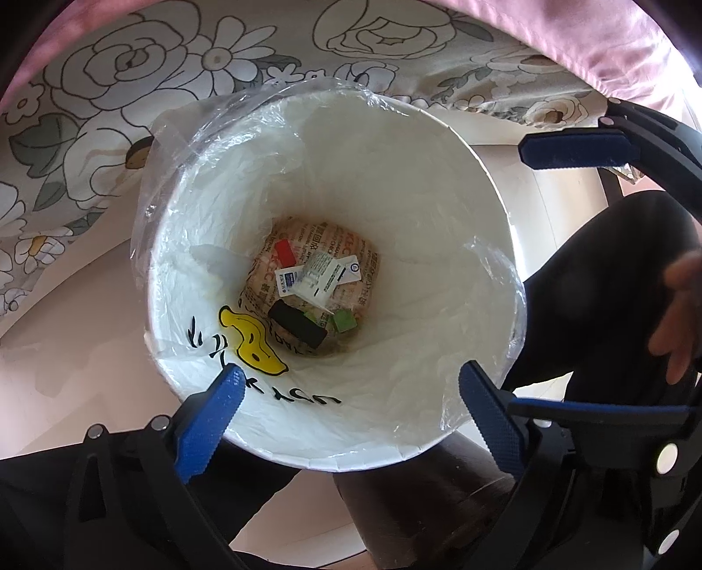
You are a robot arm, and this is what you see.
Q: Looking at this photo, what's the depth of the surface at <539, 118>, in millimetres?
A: 198 millimetres
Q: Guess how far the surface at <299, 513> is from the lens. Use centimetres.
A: 45.3 centimetres
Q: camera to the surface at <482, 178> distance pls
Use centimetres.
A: 17.4 centimetres
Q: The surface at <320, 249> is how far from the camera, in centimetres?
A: 42.2 centimetres
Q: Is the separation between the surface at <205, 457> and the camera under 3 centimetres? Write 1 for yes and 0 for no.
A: 0
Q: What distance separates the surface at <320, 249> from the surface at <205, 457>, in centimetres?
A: 37.6 centimetres
